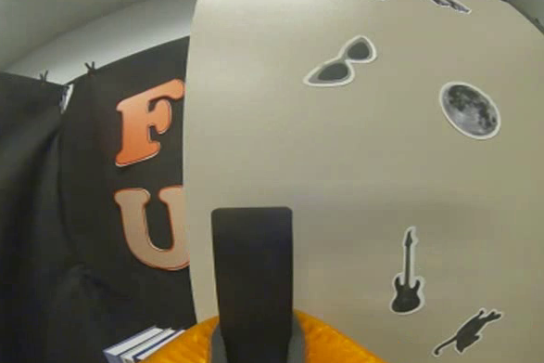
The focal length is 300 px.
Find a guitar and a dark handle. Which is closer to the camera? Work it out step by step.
Guitar: at (407, 273), depth ≈ 17.1 cm
Dark handle: at (253, 295), depth ≈ 12.6 cm
Depths: 12.6 < 17.1
Answer: dark handle
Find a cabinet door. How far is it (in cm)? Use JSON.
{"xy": [398, 175], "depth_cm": 16.6}
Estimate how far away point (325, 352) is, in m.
0.113
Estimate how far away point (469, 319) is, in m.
0.166
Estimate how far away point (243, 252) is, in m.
0.125
